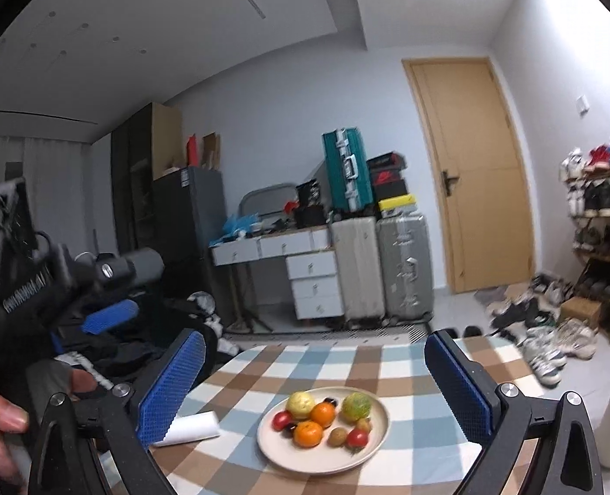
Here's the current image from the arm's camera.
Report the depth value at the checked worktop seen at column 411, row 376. 47.8 centimeters.
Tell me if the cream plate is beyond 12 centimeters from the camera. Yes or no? Yes.
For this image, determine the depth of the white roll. 35.5 centimeters.
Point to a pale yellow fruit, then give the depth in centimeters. column 299, row 403, 39.7 centimeters
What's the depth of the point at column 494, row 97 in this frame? 210.1 centimeters.
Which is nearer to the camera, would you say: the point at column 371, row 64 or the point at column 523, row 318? The point at column 523, row 318.
